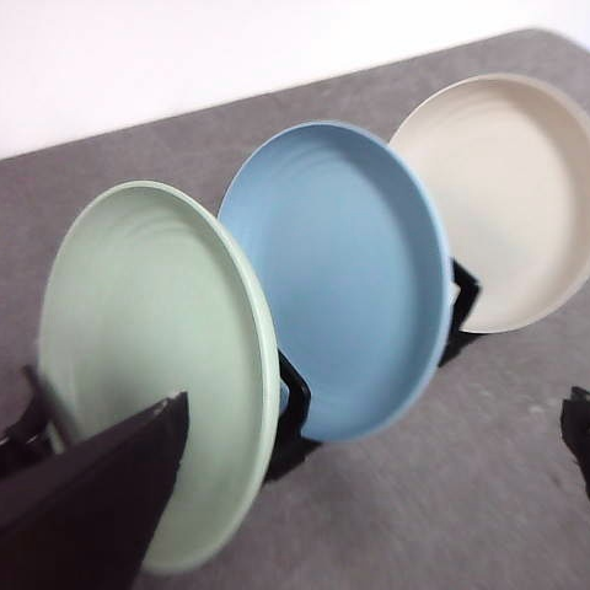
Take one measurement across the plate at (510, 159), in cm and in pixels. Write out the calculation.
Real span ≈ 20.3 cm
Edges: (472, 78), (560, 305)
Apparent span = √((560 − 472)² + (305 − 78)²) = 243 px
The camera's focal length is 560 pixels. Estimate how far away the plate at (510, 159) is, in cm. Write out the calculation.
Depth = focal length × real span ÷ apparent span = 560 × 20.3 ÷ 243 = 46.8 cm
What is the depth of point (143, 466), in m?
0.11
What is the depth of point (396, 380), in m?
0.34
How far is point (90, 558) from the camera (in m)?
0.09
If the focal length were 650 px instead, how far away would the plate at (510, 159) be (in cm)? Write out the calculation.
Depth = focal length × real span ÷ apparent span = 650 × 20.3 ÷ 243 = 54.3 cm
